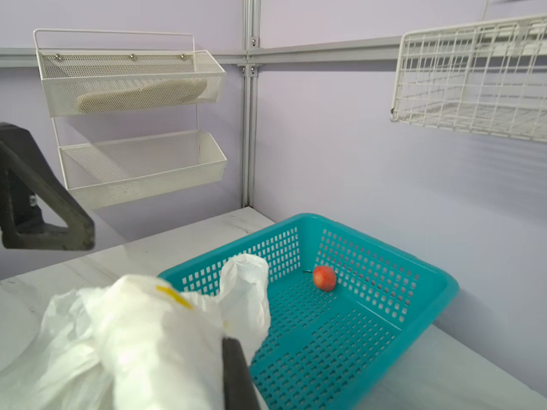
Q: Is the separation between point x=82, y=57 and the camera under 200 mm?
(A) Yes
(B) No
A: B
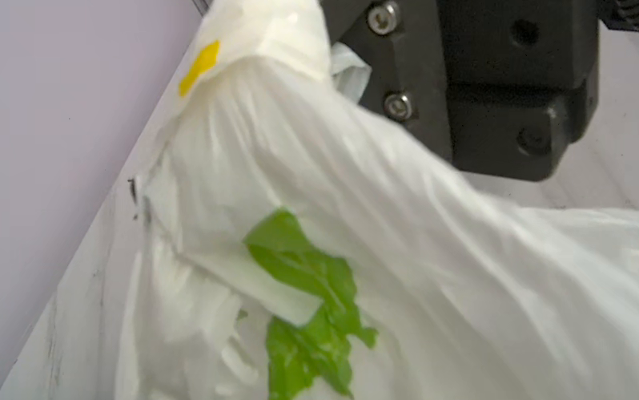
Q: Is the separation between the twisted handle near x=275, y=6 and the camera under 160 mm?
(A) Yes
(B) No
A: A
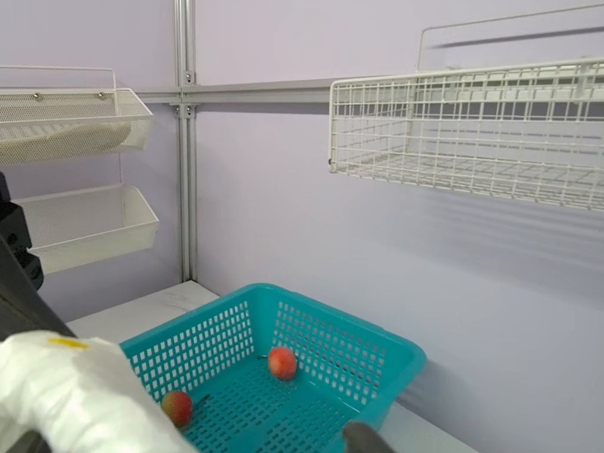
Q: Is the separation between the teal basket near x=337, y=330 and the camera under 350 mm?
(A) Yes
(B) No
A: B
